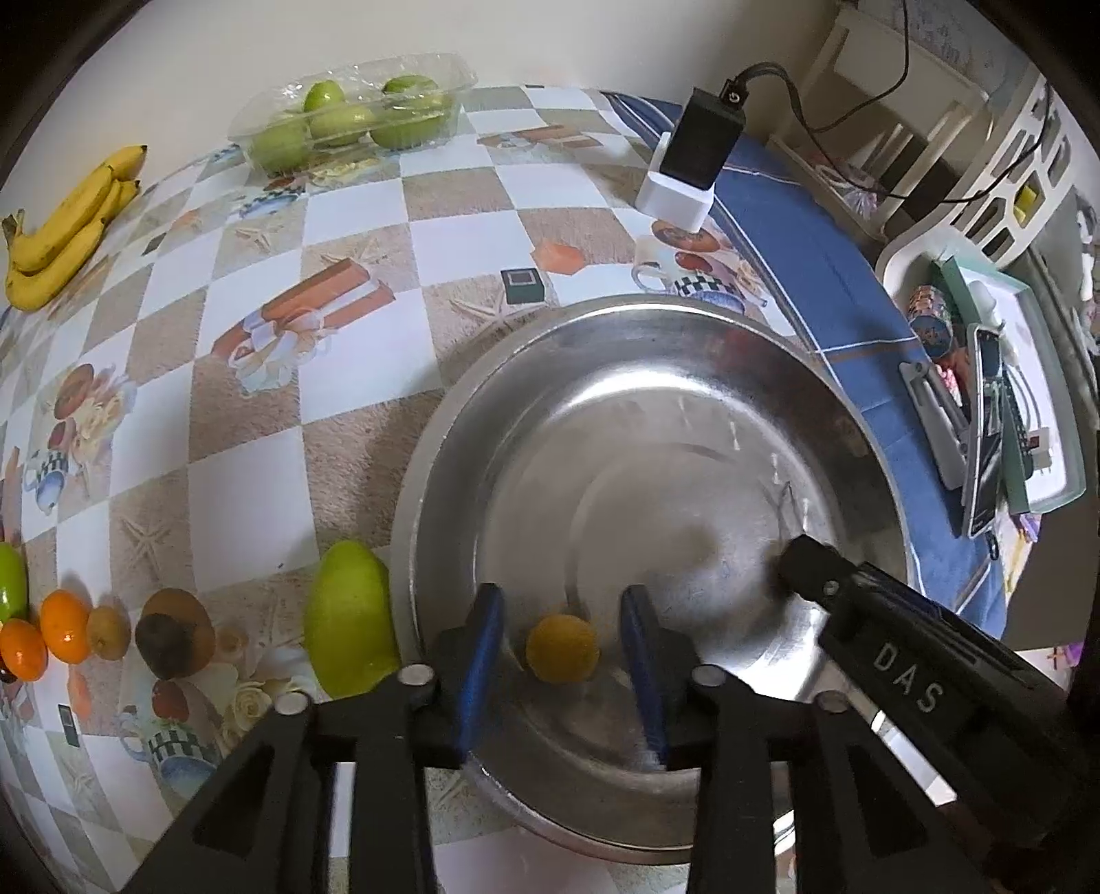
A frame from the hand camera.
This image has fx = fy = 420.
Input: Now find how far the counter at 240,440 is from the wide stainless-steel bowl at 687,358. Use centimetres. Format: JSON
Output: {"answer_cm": 21.4}
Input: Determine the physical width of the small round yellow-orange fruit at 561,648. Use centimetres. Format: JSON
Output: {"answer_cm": 2.5}
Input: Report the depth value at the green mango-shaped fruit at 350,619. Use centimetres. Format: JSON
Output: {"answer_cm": 11.1}
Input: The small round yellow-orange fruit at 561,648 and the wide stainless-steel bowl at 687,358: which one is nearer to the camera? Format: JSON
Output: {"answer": "small round yellow-orange fruit"}
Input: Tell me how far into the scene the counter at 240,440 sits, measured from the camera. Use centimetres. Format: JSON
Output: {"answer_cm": 15.2}
